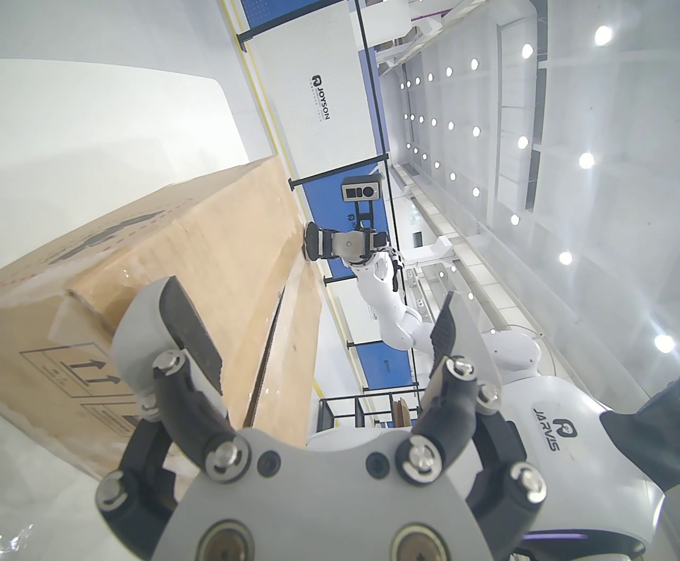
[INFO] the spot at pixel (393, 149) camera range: 630.5 cm
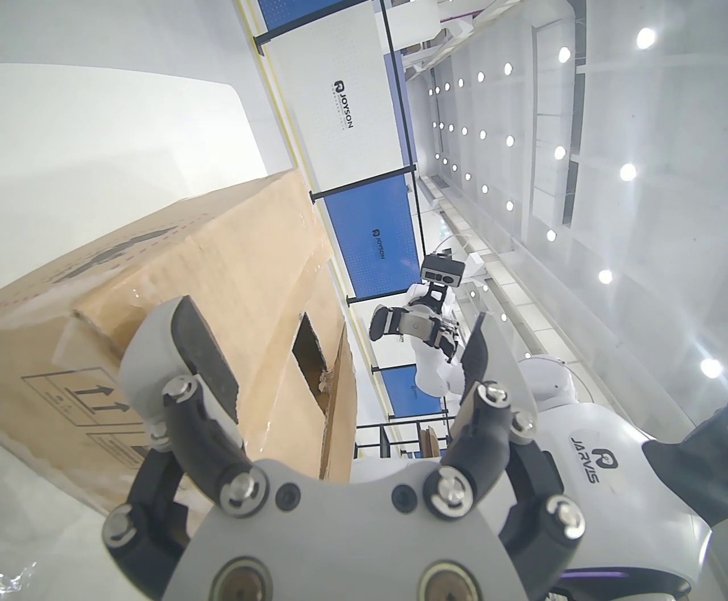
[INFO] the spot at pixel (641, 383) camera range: 347.4 cm
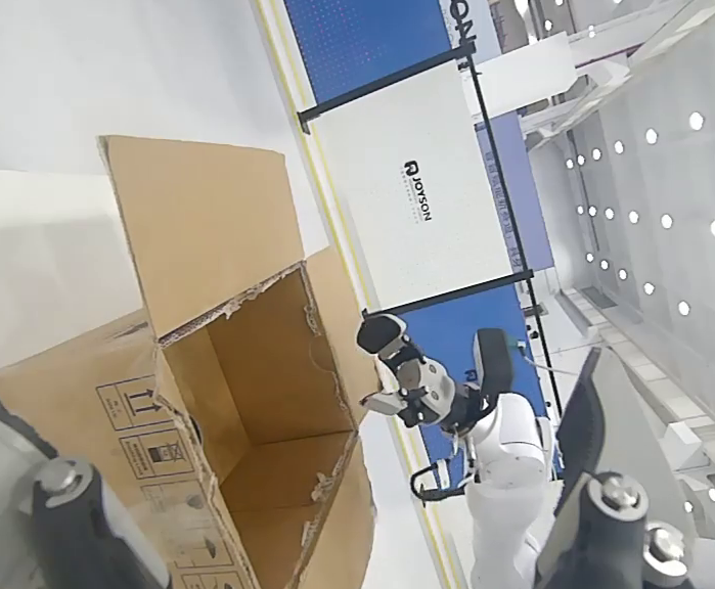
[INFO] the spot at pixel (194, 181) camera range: 34.9 cm
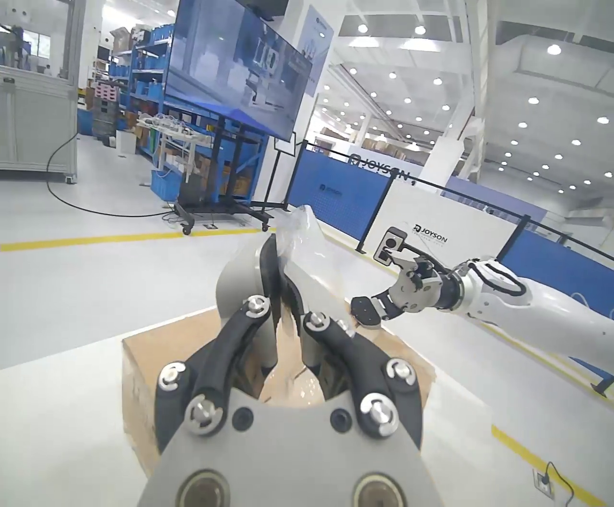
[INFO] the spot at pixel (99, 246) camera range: 152.1 cm
